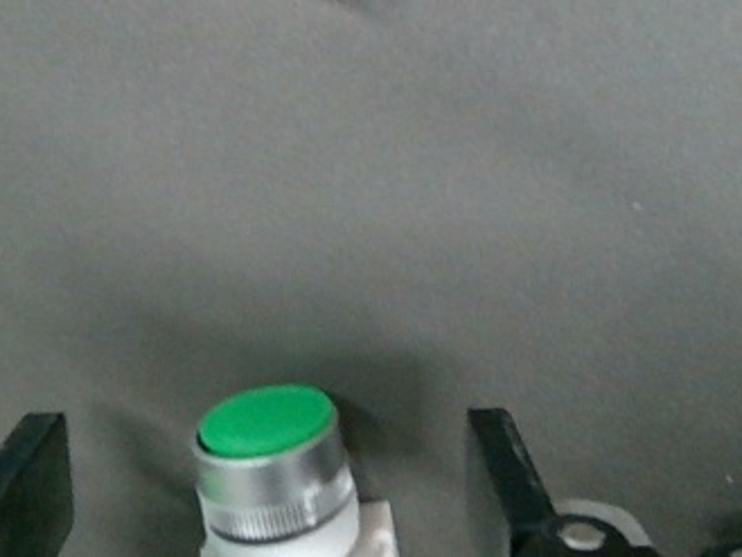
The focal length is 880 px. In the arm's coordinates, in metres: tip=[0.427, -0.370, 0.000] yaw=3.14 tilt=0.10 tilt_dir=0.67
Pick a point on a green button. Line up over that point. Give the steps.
Green button: at (280, 528)
Going straight down, the gripper lands at: (270, 484)
Offset right in the picture ≈ 0.004 m
Offset up in the picture ≈ 0.000 m
Picture right, in the arm's axes = (cos(yaw), sin(yaw)) = (cos(3.14), sin(3.14)) = (-1.000, 0.002)
Picture up, in the arm's axes = (-sin(yaw), cos(yaw)) = (-0.002, -1.000)
Move = offset right × picture right + offset up × picture up = 0.004 × (-1.000, 0.002) + 0.000 × (-0.002, -1.000) = (-0.004, 0.000) m
Goal = tip + move = (0.427, -0.370) + (-0.004, 0.000) = (0.423, -0.370) m
Distance to move = √((-0.004)² + 0.000²) = 0.004 m
Lined up before moving (within 0.02 m)? 0.004 < 0.02, so yes
